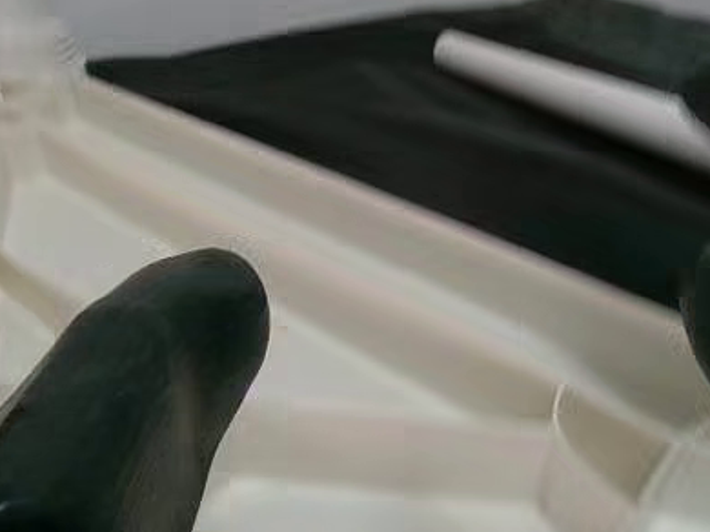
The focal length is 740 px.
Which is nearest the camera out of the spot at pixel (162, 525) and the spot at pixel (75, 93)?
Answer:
The spot at pixel (162, 525) is nearer.
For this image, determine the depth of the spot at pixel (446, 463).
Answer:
7.2 inches from the camera.
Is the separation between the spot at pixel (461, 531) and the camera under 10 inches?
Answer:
yes
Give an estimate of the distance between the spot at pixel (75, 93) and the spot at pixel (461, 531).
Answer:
That's roughly 12.4 inches.
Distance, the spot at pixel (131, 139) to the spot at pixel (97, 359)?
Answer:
Straight line: 12.6 inches.
